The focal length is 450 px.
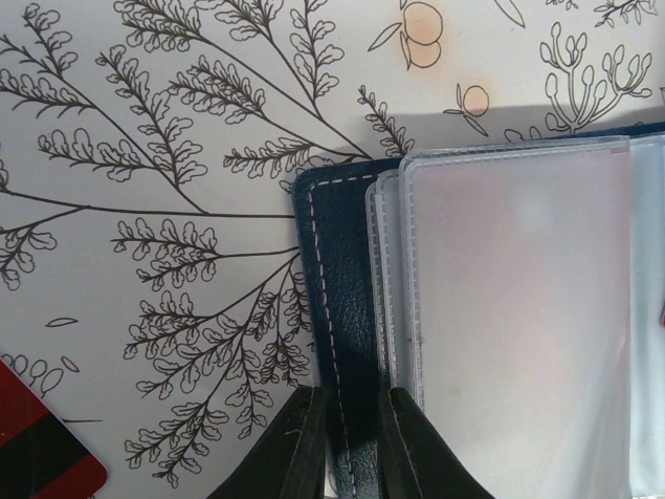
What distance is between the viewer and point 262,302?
9.3cm

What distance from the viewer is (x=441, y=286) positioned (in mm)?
91

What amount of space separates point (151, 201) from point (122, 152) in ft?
0.03

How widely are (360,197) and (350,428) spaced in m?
0.05

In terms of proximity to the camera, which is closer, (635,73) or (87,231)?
(87,231)

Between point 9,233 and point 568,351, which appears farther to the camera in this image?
point 568,351

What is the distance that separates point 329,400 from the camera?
3.79 inches

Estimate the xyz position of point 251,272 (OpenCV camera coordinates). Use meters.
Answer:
(-0.016, 0.005, 0.091)

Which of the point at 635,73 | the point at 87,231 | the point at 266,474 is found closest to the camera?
the point at 266,474

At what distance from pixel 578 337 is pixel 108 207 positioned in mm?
101

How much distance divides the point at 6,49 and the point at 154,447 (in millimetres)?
76

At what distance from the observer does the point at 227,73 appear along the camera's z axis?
86mm

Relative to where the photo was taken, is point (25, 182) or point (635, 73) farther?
point (635, 73)

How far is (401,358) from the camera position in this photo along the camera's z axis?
9.4 centimetres

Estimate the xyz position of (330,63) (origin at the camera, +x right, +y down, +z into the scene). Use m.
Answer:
(0.000, -0.038, 0.091)

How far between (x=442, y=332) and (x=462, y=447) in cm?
2.7

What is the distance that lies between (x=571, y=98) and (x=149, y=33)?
9.5 cm

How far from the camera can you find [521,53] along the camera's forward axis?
0.338 ft

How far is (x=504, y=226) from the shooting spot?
0.299 ft

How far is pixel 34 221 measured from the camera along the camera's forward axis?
3.15 inches

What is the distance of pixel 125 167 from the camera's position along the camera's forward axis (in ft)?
0.27

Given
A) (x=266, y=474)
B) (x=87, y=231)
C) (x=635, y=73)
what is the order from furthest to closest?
(x=635, y=73) → (x=87, y=231) → (x=266, y=474)

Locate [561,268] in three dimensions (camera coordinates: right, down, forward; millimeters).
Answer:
(49, 4, 96)
